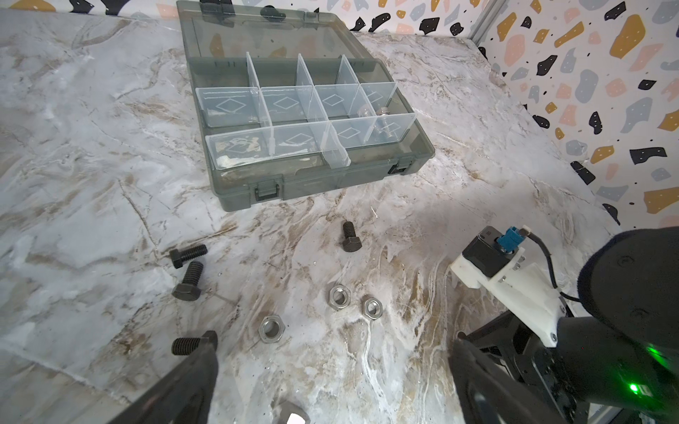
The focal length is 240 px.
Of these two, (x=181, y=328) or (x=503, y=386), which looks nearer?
(x=503, y=386)

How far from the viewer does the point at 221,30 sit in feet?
1.357

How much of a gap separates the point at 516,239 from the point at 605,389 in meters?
0.105

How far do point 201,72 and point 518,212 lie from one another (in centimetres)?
52.9

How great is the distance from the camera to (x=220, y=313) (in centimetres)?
23.8

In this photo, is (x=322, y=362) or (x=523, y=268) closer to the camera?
(x=523, y=268)

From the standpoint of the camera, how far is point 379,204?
340 mm

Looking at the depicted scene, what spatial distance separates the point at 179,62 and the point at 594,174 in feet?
2.752

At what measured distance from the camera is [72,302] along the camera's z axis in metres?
0.213

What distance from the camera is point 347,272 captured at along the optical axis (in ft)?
0.941

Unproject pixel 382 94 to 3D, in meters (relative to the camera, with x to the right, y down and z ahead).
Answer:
(0.077, -0.191, 0.387)

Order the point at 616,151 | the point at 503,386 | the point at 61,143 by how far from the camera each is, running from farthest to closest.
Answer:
the point at 616,151 → the point at 61,143 → the point at 503,386

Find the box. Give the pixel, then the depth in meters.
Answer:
(323, 184), 0.301 meters

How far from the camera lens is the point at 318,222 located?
12.03 inches

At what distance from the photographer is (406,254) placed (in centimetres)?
31.7

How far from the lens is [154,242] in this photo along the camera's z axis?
0.819ft

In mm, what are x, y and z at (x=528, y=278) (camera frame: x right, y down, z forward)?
(161, 45, 198)

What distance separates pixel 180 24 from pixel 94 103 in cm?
17.2
